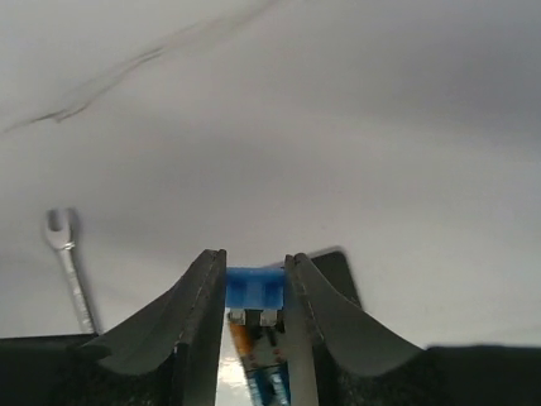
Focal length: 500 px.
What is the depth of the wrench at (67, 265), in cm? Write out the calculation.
Physical size ≈ 8.1 cm
Edge pixels: (55, 209), (81, 327)
Size in pixels = sqrt((81 - 55)^2 + (327 - 209)^2) = 121 px
Depth = focal length * physical size / size in pixels = 500 * 8.1 / 121 = 33.5 cm
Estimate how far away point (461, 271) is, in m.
0.241
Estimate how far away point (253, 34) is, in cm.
27.7
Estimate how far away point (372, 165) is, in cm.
25.5
